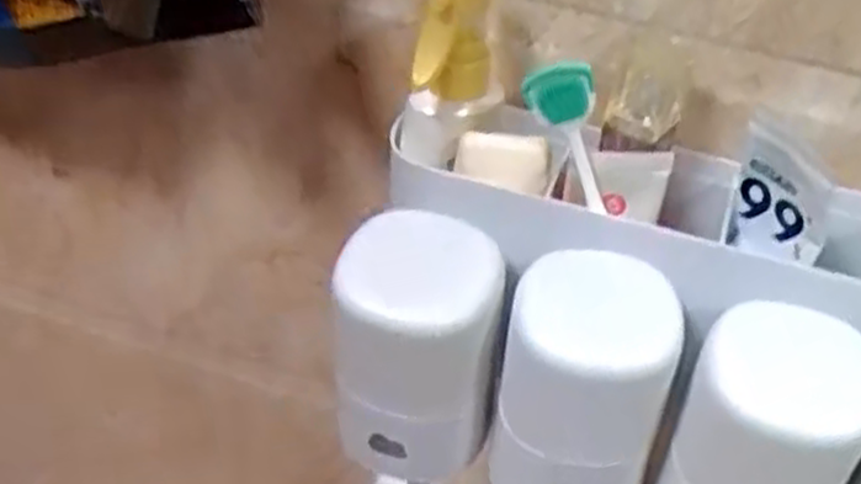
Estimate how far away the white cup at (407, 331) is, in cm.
42.2
